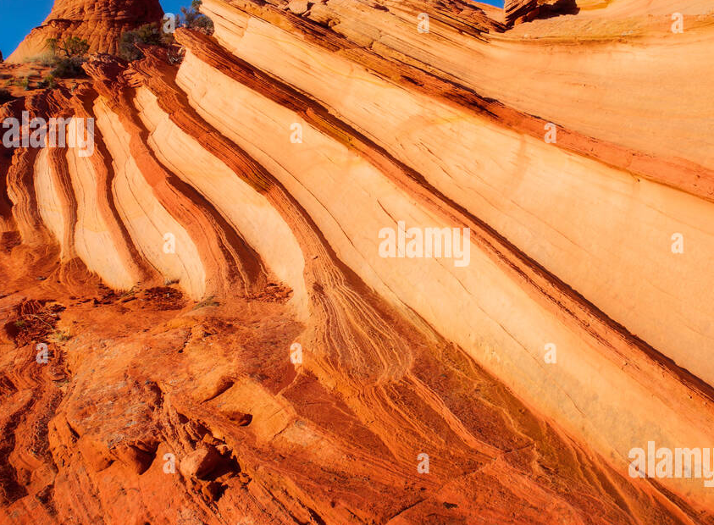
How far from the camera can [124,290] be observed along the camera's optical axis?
32.9 ft

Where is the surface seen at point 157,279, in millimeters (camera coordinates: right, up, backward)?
(-3638, -343, -9900)

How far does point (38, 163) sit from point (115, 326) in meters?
9.66

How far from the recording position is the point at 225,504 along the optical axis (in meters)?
4.46

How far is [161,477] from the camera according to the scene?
4.94 meters

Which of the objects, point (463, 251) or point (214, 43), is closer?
point (463, 251)

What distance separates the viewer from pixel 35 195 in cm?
1463

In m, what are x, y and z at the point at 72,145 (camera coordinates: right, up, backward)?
(-7.77, 3.23, -15.30)

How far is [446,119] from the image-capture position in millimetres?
8149

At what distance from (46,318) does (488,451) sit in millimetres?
7859

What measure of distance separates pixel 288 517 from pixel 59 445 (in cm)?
311

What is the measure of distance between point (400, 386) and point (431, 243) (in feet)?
7.42

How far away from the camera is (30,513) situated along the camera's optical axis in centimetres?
507

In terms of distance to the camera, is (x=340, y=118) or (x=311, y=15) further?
(x=311, y=15)

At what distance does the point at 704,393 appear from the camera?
410cm

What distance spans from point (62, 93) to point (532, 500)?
63.7 feet

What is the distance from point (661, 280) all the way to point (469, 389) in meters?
2.52

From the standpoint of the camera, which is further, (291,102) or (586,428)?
(291,102)

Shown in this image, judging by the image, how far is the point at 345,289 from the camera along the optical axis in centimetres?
724

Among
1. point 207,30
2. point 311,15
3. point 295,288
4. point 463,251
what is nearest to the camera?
point 463,251

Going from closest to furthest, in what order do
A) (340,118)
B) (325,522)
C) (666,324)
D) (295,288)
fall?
(325,522), (666,324), (295,288), (340,118)

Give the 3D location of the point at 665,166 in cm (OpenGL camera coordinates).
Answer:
(363, 114, -549)

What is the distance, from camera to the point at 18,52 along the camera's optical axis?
41029 millimetres
